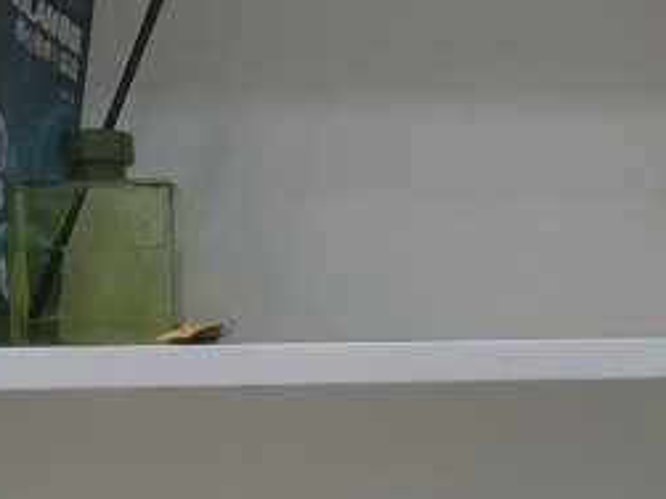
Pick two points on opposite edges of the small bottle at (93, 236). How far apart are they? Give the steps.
Physical span ≈ 8.7 cm
Edges: (12, 239), (174, 235)
Span in pixels = √((174 - 12)² + (239 - 235)²) = 162 px
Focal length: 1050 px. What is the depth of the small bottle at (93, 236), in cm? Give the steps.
Depth = focal length · physical span / span in pixels = 1050 · 8.7 / 162 = 56.4 cm
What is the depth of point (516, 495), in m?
0.722
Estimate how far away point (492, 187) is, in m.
0.713
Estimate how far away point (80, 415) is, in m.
0.690
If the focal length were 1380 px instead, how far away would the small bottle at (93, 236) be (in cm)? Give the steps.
Depth = focal length · physical span / span in pixels = 1380 · 8.7 / 162 = 74.1 cm
